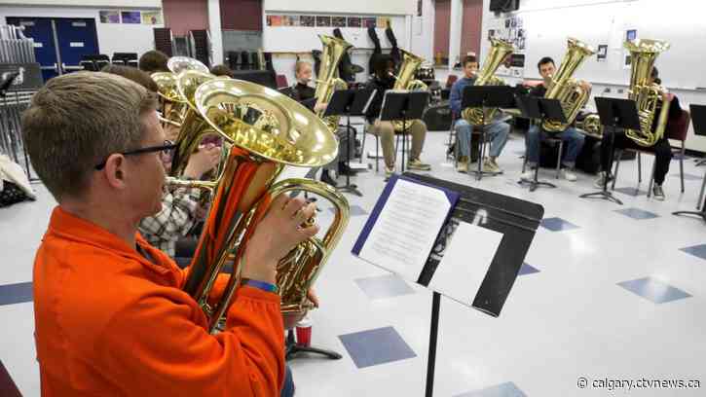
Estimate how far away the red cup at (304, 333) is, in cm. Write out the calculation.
Endpoints: (305, 316), (304, 346)
True size: about 14.1 cm
Size in the image = sqrt((305 - 304)^2 + (346 - 316)^2) = 30 px
Focal length: about 490 px
Depth = focal length * true size / size in the image = 490 * 14.1 / 30 = 230.3 cm
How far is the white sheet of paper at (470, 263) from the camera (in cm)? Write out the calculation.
Endpoints: (480, 226), (448, 297)
True size: about 21.4 cm
Size in the image = sqrt((480 - 448)^2 + (297 - 226)^2) = 78 px
Depth = focal length * true size / size in the image = 490 * 21.4 / 78 = 134.4 cm
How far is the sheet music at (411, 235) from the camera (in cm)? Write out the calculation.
Endpoints: (423, 183), (383, 269)
True size: about 27.4 cm
Size in the image = sqrt((423 - 383)^2 + (269 - 183)^2) = 95 px
Depth = focal length * true size / size in the image = 490 * 27.4 / 95 = 141.3 cm
